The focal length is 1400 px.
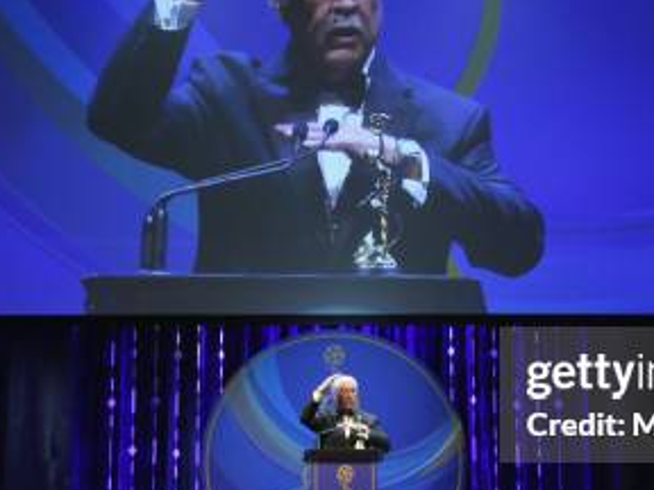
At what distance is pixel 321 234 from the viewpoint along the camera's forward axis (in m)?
6.99

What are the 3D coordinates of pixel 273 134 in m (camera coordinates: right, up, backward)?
(-0.27, 0.56, -7.12)

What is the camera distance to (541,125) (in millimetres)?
7152

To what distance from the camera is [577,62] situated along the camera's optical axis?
7195mm

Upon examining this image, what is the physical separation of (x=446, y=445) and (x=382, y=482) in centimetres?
39

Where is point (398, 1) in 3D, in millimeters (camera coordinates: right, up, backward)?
(373, 1272, -7261)

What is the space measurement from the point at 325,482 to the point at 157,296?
60.7 inches

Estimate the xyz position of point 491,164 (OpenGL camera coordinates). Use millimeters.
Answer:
(842, 412, -7107)

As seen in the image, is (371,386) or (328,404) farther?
(371,386)

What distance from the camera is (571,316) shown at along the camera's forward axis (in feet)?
22.9

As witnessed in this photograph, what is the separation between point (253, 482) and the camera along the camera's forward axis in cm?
724

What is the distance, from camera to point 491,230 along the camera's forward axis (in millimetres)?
7053

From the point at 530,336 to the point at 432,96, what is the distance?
4.82 feet

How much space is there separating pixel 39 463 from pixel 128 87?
6.73 ft

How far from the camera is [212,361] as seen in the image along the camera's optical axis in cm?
757

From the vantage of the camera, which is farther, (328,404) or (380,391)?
(380,391)

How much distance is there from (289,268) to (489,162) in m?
1.16

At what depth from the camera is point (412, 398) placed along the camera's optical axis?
7347 mm

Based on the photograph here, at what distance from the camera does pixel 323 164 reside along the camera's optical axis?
7.06m

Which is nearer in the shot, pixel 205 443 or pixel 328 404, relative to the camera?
pixel 328 404

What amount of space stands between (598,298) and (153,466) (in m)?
2.50
